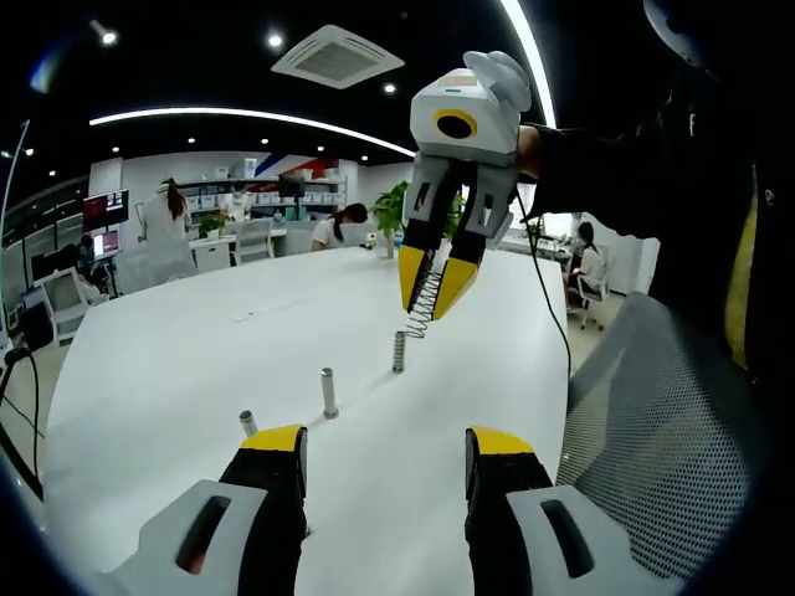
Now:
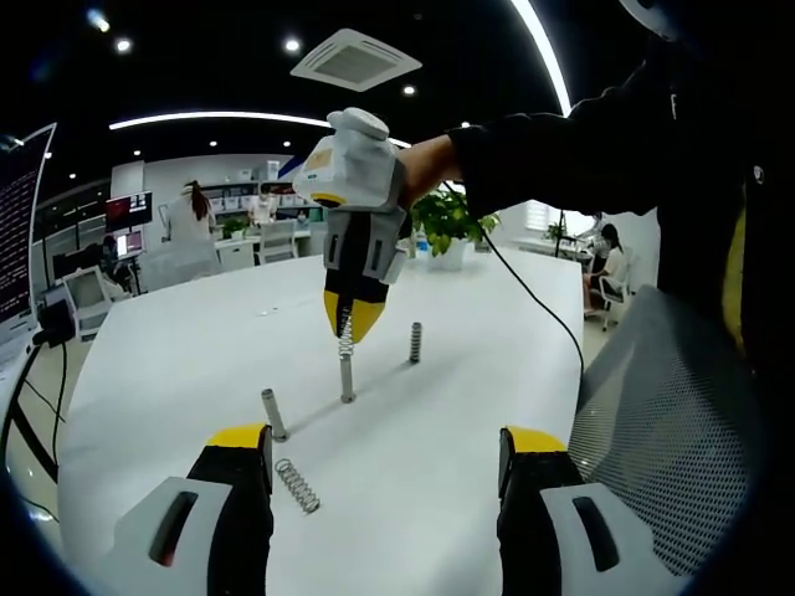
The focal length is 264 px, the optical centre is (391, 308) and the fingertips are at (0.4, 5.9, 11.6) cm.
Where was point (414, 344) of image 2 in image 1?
[397, 354]
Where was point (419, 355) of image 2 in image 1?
[403, 365]
